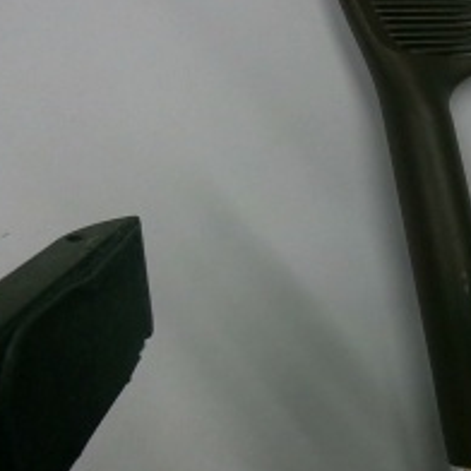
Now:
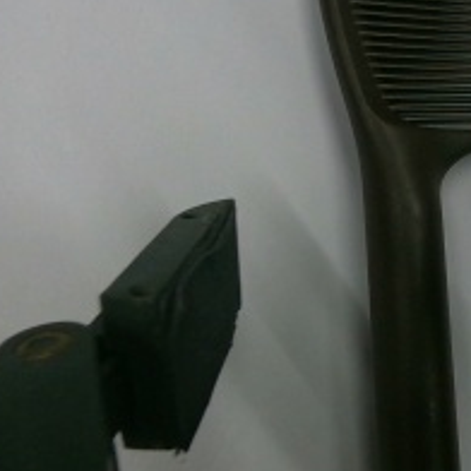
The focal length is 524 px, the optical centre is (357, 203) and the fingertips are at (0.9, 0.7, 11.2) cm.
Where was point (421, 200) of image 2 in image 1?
[434, 116]
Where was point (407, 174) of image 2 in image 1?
[417, 91]
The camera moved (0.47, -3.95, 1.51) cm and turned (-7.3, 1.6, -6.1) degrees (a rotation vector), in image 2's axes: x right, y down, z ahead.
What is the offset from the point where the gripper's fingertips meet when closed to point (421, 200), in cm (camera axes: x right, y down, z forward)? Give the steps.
Match in image 1: (434, 116)
Lens distortion: small
Corrected for the turn = (434, 116) rotated by (7.3, -1.6, 6.1) degrees = (434, 54)
Parallax in y = 54 - 200 = -146 px
Pixels from centre = 54 - 203 = -149 px
Depth = (focal length × move down - pixels from centre × move ahead) / parallax = (524 × (-3.95) - (-149) × 1.51) / (-146) = (-2069.8 - (-224.99)) / (-146) = -1844.81 / (-146) = 12.6 cm
Right of the camera = (x - centre x) × depth / focal length = (421 - 357) × 12.6 / 524 = 1.5 cm
Down from the camera = (y - centre y) × depth / focal length = (200 - 203) × 12.6 / 524 = -0.1 cm
Offset = (right, down, depth) - fingertips = (1.5, -0.1, 12.6) - (0.9, 0.7, 11.2) = (0.6, -0.8, 1.4) cm
Between the fingers? no
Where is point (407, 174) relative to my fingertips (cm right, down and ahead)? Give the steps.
Match in image 1: (417, 91)
Lens distortion: small
Corrected for the turn = (417, 91) rotated by (7.3, -1.6, 6.1) degrees = (420, 26)
Parallax in y = 26 - 174 = -148 px
Pixels from centre = 26 - 203 = -177 px
Depth = (focal length × move down - pixels from centre × move ahead) / parallax = (524 × (-3.95) - (-177) × 1.51) / (-148) = (-2069.8 - (-267.27)) / (-148) = -1802.53 / (-148) = 12.2 cm
Right of the camera = (x - centre x) × depth / focal length = (407 - 357) × 12.2 / 524 = 1.2 cm
Down from the camera = (y - centre y) × depth / focal length = (174 - 203) × 12.2 / 524 = -0.7 cm
Offset = (right, down, depth) - fingertips = (1.2, -0.7, 12.2) - (0.9, 0.7, 11.2) = (0.3, -1.4, 1.0) cm
Between the fingers? maybe
